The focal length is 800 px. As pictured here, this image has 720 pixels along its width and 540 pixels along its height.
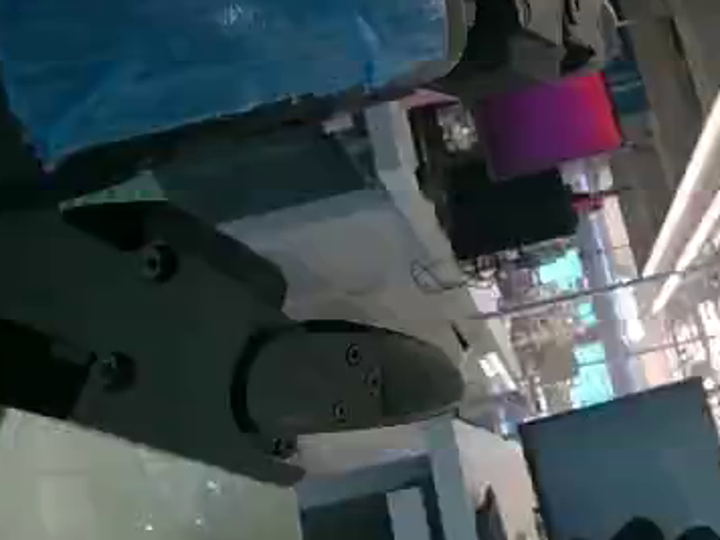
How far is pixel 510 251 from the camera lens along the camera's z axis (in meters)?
2.171

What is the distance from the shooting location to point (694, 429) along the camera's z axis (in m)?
1.316

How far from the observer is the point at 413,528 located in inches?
53.79

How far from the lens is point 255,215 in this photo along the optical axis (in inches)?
77.57

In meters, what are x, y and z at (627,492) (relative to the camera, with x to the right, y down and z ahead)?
(0.457, 0.381, 1.310)

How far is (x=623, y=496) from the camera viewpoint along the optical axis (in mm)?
1309

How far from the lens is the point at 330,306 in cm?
261.9

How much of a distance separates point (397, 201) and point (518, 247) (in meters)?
0.504

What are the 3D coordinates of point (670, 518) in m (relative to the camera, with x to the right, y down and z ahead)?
(0.526, 0.425, 1.293)

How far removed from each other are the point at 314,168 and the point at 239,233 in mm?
239

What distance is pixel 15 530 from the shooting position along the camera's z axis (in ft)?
1.056

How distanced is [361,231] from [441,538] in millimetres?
853

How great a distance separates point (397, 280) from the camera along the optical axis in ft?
7.968

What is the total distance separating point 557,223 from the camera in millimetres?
2083

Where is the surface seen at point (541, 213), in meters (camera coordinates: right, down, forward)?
(0.488, -0.152, 2.094)

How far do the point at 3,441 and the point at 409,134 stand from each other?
161.1 cm
